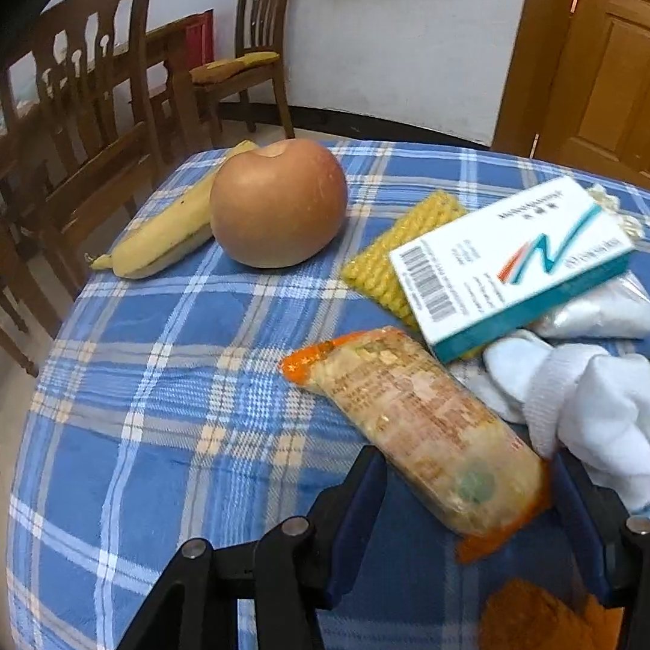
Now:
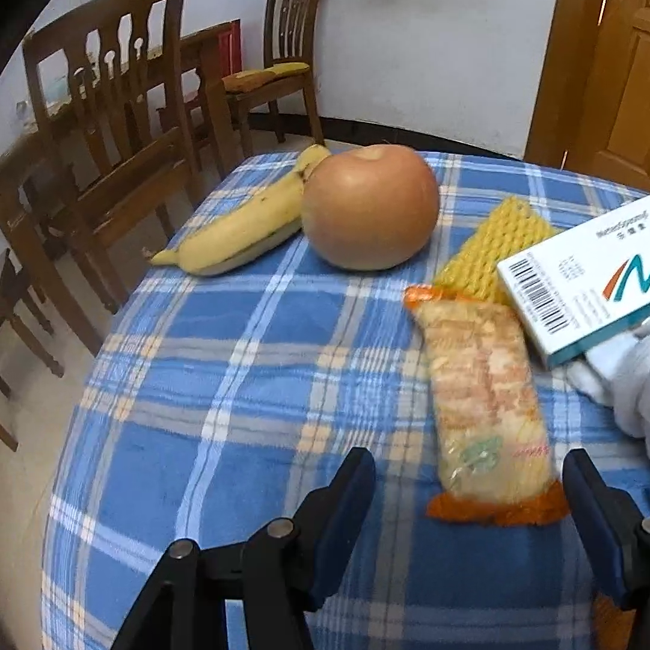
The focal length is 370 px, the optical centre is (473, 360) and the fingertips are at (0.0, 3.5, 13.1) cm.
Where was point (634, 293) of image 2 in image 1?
[536, 276]
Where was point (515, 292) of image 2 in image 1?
[403, 280]
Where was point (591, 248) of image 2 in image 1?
[492, 230]
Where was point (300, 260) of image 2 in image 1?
[217, 260]
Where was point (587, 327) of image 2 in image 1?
[477, 313]
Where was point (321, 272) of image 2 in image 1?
[234, 272]
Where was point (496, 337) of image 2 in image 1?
[389, 342]
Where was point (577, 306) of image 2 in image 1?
[468, 292]
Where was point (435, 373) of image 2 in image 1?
[322, 373]
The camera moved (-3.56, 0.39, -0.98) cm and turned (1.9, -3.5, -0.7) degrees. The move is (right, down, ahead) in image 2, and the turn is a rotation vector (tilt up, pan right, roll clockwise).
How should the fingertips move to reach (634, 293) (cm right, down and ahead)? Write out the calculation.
In image 1: (536, 276)
Lens distortion: too large to triangulate
Estimated depth ≈ 13.8 cm
Right of the camera ≈ 6.5 cm
Down from the camera ≈ -2.7 cm
Offset = (right, down, depth) - fingertips = (6.5, -2.7, 13.8) - (0.0, 3.5, 13.1) = (6.5, -6.2, 0.7) cm
Between the fingers? no
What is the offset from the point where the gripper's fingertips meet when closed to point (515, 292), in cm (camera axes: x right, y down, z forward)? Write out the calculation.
In image 1: (403, 280)
Lens distortion: small
Corrected for the turn = (403, 280) rotated by (-1.9, 3.5, 0.7) degrees = (427, 293)
Shift in x = 427 - 515 = -88 px
Pixels from centre = 427 - 473 = -46 px
Depth = (focal length * move right - pixels from centre * move ahead) / shift = (370 * (-3.56) - (-46) * (-0.98)) / (-88) = (-1317.2 - 45.08) / (-88) = -1362.28 / (-88) = 15.5 cm
Right of the camera = (x - centre x) * depth / focal length = (515 - 473) * 15.5 / 370 = 1.8 cm
Down from the camera = (y - centre y) * depth / focal length = (292 - 360) * 15.5 / 370 = -2.8 cm
Offset = (right, down, depth) - fingertips = (1.8, -2.8, 15.5) - (0.0, 3.5, 13.1) = (1.8, -6.3, 2.4) cm
Between the fingers? no
